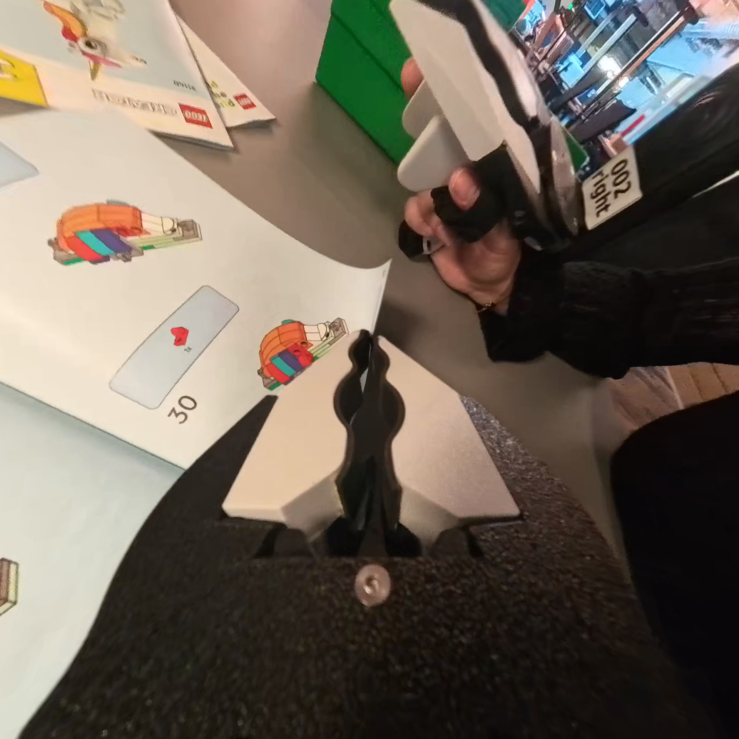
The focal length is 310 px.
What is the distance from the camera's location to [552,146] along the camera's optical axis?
0.17 meters

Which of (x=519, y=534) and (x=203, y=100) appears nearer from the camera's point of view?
(x=519, y=534)

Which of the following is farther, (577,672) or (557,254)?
(557,254)

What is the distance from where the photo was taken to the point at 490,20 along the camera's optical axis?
144 mm

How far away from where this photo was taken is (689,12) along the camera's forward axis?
394.9 centimetres

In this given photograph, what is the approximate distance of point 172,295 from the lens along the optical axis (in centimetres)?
12.4

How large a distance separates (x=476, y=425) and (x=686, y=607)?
0.26 metres

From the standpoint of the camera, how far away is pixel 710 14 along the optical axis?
13.035 ft

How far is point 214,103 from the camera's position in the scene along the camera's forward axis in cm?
21.2

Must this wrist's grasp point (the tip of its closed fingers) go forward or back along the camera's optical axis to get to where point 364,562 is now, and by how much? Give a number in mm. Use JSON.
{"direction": "back", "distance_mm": 100}

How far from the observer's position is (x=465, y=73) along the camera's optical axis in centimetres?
12.3

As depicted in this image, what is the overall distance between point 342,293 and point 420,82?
116 mm

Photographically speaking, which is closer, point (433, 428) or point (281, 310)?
point (433, 428)

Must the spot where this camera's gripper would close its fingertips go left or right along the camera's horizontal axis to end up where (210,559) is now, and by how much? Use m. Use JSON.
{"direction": "left", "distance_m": 0.029}

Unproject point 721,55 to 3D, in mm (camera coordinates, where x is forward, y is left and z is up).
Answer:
(3939, -4467, 3993)

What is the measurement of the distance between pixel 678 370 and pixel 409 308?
470.6 centimetres

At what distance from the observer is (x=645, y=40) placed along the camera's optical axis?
4152mm

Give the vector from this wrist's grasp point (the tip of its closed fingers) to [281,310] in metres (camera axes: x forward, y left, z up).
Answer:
(0.004, 0.044, 0.014)

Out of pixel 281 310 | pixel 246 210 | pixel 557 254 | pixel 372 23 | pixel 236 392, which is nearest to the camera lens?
pixel 236 392

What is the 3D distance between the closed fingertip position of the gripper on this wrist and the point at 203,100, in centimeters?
19.6

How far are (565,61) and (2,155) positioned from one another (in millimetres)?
6036

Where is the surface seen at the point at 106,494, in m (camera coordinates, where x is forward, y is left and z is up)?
(0.094, 0.079, -0.038)

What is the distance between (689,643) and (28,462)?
351 mm

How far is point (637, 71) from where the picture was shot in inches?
175.15

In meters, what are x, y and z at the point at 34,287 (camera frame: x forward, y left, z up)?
(0.100, 0.108, 0.026)

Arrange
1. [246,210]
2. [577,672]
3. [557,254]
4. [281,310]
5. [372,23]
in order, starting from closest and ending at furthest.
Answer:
1. [577,672]
2. [281,310]
3. [246,210]
4. [557,254]
5. [372,23]

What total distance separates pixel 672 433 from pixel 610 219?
0.20 metres
